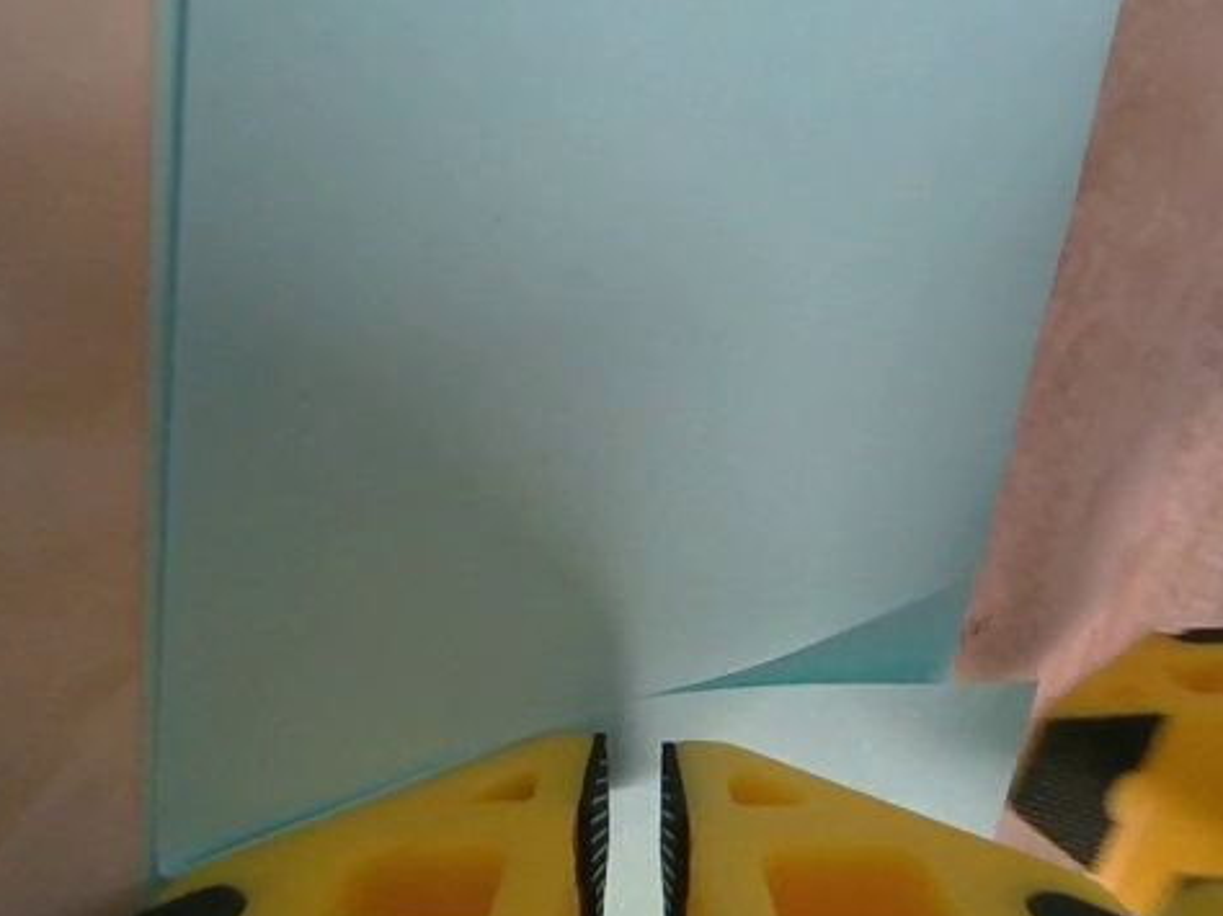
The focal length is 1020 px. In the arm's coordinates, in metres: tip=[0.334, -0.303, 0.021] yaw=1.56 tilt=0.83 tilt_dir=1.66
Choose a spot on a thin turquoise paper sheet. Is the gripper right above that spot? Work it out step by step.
Thin turquoise paper sheet: at (630, 135)
Where the gripper would land: (606, 767)
Gap right in the picture: about 0.001 m
Gap up in the picture: about 0.058 m
Picture right, in the arm's axes = (cos(yaw), sin(yaw)) = (cos(1.56), sin(1.56)) = (0.011, 1.000)
Picture up, in the arm's axes = (-sin(yaw), cos(yaw)) = (-1.000, 0.011)
Move = gap right * picture right + gap up * picture up = 0.001 * (0.011, 1.000) + 0.058 * (-1.000, 0.011) = (-0.058, 0.002) m
Target = tip + move = (0.334, -0.303) + (-0.058, 0.002) = (0.276, -0.301) m
Distance to move = sqrt((-0.058)^2 + 0.002^2) = 0.058 m
Lined up (within 0.02 m)? 0.058 >= 0.02, so no
